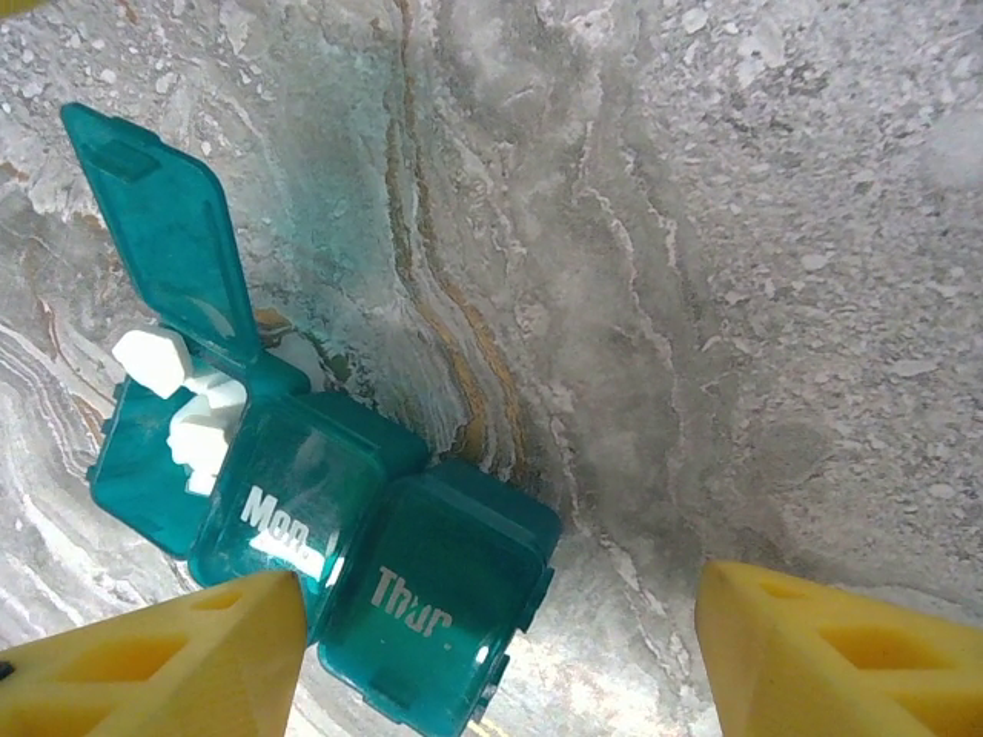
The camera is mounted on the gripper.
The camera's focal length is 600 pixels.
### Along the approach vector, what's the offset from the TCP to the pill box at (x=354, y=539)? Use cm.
Roughly 0.8 centimetres ahead of the tips.

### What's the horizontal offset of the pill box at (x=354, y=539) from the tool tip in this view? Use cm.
Just about 2.4 centimetres to the left.

